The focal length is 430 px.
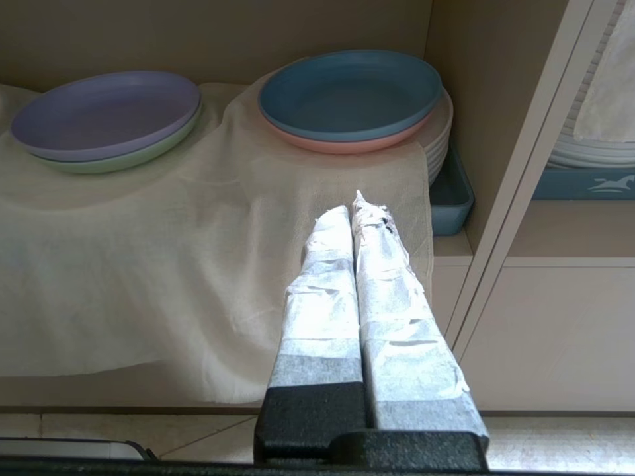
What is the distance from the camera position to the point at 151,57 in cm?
63.3

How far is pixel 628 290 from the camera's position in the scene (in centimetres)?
47.5

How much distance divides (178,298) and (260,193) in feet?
0.448

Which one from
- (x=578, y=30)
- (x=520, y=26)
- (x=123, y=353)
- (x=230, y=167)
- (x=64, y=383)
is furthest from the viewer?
(x=64, y=383)

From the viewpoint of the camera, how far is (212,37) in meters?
0.612

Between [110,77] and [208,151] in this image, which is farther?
[110,77]

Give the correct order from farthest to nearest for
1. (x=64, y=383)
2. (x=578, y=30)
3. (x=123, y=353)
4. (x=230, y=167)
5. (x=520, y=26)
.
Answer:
(x=64, y=383), (x=123, y=353), (x=230, y=167), (x=520, y=26), (x=578, y=30)

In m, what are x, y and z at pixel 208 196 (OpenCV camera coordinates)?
(-0.105, -0.041, 0.412)

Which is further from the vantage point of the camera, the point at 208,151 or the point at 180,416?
the point at 180,416

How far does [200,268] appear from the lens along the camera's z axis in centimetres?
40.7

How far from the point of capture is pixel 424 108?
1.320ft

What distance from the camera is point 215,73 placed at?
25.61 inches

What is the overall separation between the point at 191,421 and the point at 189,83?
523 mm

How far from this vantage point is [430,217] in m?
0.414

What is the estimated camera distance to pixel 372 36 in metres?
0.608

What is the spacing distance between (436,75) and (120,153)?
327 millimetres

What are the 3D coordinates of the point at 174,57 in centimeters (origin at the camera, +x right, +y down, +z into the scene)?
(-21.2, -26.8, 63.2)

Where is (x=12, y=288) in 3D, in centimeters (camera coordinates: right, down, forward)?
(-31.6, 5.2, 43.7)

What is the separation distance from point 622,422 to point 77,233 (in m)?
0.844

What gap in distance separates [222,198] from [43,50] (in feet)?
1.471

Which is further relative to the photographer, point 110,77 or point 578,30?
point 110,77

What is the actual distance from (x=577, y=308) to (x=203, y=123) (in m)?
0.478

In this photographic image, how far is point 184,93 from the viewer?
49.0 centimetres
